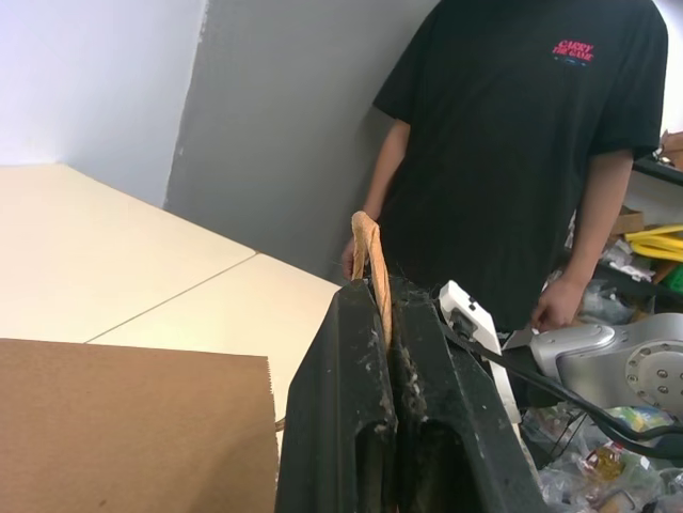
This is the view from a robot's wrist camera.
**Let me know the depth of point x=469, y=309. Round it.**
It's 12 inches away.

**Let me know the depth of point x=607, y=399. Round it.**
It's 12 inches away.

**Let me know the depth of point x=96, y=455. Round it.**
It's 4 inches away.

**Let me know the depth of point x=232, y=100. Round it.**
It's 35 inches away.

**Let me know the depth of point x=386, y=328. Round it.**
It's 3 inches away.

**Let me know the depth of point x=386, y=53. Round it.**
It's 34 inches away.

